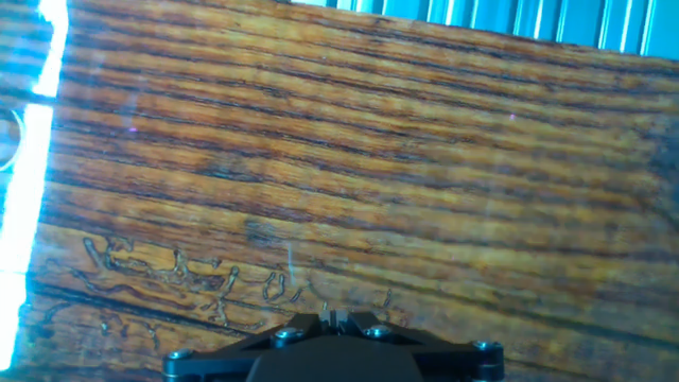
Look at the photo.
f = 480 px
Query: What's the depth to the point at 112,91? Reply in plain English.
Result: The z-distance from the camera to the point at 112,91 is 407 mm.
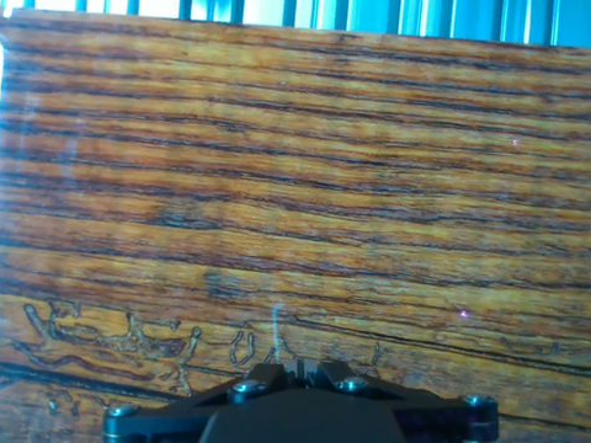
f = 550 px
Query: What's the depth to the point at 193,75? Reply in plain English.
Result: The z-distance from the camera to the point at 193,75 is 424 mm.
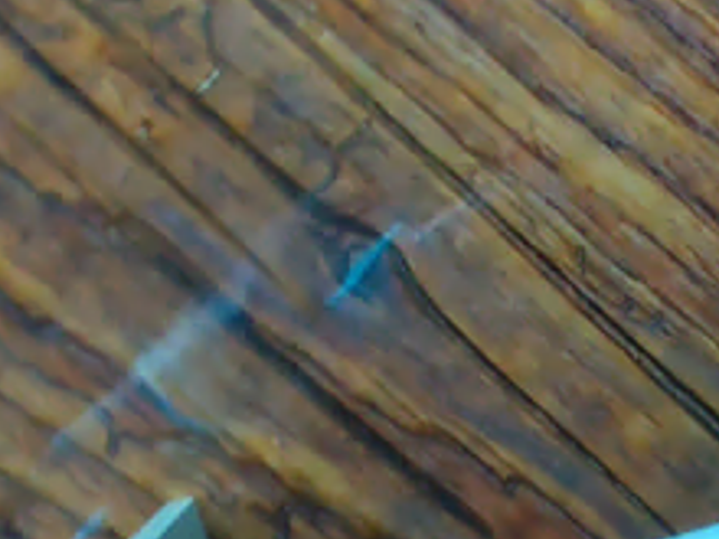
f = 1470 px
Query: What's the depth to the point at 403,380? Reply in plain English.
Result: The z-distance from the camera to the point at 403,380 is 571 mm.
